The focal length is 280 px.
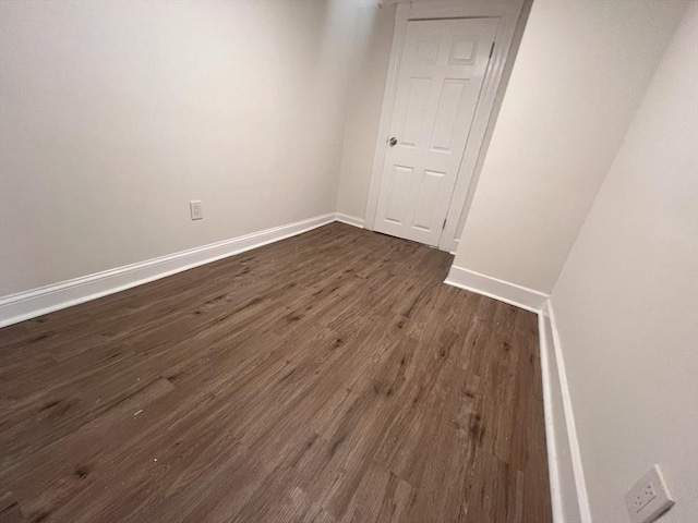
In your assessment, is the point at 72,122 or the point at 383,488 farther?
the point at 72,122

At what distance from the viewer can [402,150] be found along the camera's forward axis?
2900 millimetres

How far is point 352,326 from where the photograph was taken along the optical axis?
62.2 inches

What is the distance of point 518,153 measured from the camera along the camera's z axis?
1838mm

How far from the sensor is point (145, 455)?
2.81 feet

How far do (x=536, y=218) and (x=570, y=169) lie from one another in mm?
342

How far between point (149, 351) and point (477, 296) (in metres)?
2.06

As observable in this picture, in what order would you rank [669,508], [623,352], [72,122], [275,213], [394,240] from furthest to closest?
[394,240] → [275,213] → [72,122] → [623,352] → [669,508]

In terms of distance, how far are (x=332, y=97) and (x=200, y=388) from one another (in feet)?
8.79

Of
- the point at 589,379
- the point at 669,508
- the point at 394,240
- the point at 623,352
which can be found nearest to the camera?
the point at 669,508

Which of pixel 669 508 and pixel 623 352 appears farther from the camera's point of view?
pixel 623 352

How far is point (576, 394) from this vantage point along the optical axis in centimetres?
107

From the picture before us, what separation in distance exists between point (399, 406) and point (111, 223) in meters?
1.71

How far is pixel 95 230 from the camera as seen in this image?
1432 mm

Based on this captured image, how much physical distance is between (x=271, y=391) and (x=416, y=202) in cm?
241

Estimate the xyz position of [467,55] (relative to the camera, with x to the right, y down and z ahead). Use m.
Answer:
(1.02, -1.79, 2.40)

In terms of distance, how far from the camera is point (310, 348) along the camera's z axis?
4.50ft

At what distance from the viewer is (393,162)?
2982 mm

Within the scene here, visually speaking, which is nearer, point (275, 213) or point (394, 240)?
point (275, 213)

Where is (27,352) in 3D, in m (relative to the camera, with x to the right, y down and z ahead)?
(-1.31, 0.37, 1.13)

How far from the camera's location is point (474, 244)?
2135 millimetres

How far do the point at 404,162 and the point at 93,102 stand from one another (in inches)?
95.7

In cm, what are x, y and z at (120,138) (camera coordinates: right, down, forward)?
(-115, -62, 139)
